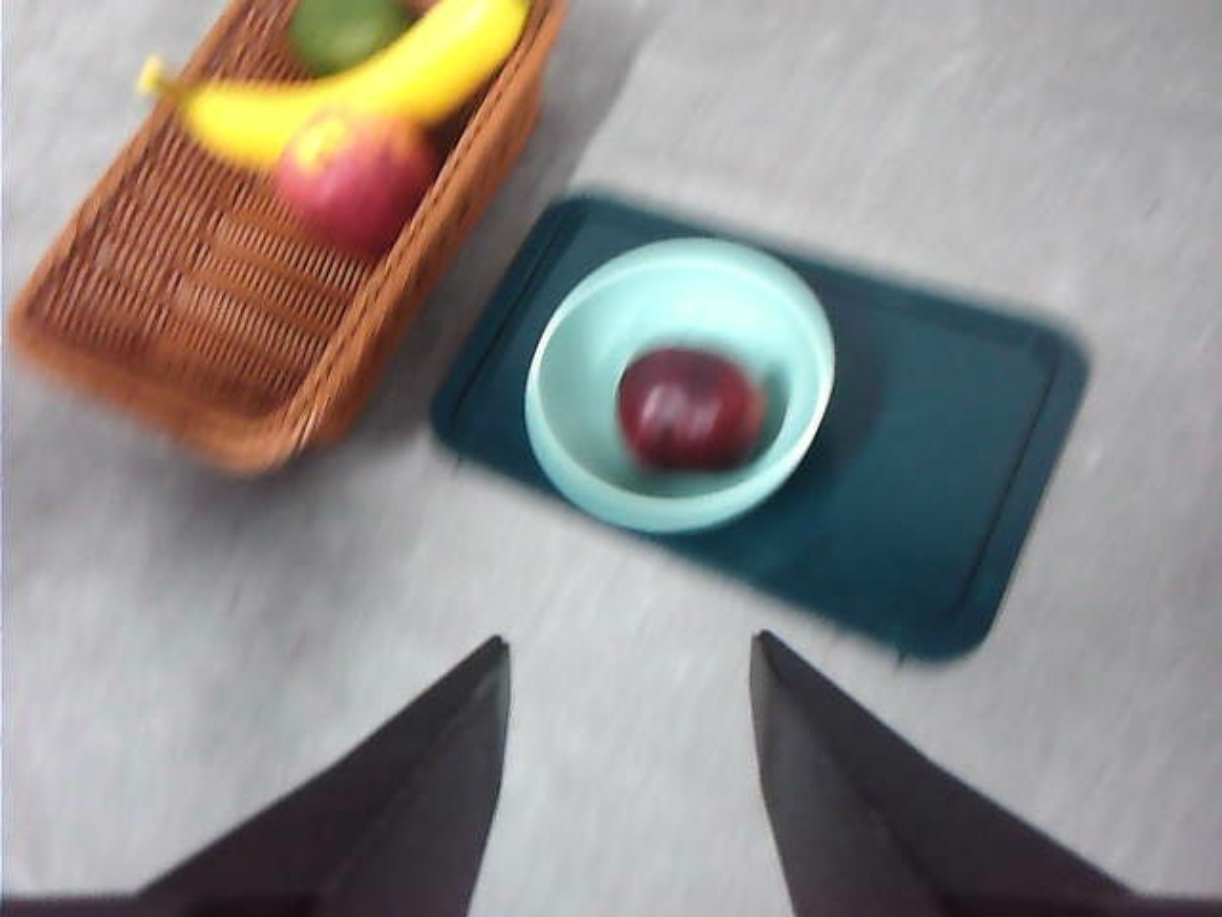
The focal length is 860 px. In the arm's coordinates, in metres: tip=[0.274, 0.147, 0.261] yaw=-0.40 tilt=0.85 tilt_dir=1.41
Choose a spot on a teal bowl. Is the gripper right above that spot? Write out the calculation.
Teal bowl: pixel (573, 430)
Spot straight below the gripper: (783, 794)
Error right in the picture ≈ -0.072 m
Error up in the picture ≈ 0.139 m
Picture right, in the arm's axes = (cos(yaw), sin(yaw)) = (cos(-0.40), sin(-0.40)) = (0.921, -0.389)
Picture up, in the arm's axes = (-sin(yaw), cos(yaw)) = (0.389, 0.921)
Move = error right · picture right + error up · picture up = -0.072 · (0.921, -0.389) + 0.139 · (0.389, 0.921) = (-0.012, 0.156) m
Target = tip + move = (0.274, 0.147) + (-0.012, 0.156) = (0.262, 0.303) m
Length of the move = √((-0.012)² + 0.156²) = 0.156 m
Lined up (within 0.02 m)? 0.156 ≥ 0.02, so no
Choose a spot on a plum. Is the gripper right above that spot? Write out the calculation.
Plum: pixel (688, 409)
Spot straight below the gripper: (783, 794)
Error right in the picture ≈ -0.021 m
Error up in the picture ≈ 0.134 m
Picture right, in the arm's axes = (cos(yaw), sin(yaw)) = (cos(-0.40), sin(-0.40)) = (0.921, -0.389)
Picture up, in the arm's axes = (-sin(yaw), cos(yaw)) = (0.389, 0.921)
Move = error right · picture right + error up · picture up = -0.021 · (0.921, -0.389) + 0.134 · (0.389, 0.921) = (0.033, 0.132) m
Target = tip + move = (0.274, 0.147) + (0.033, 0.132) = (0.307, 0.279) m
Length of the move = √(0.033² + 0.132²) = 0.136 m
Lined up (within 0.02 m)? 0.136 ≥ 0.02, so no
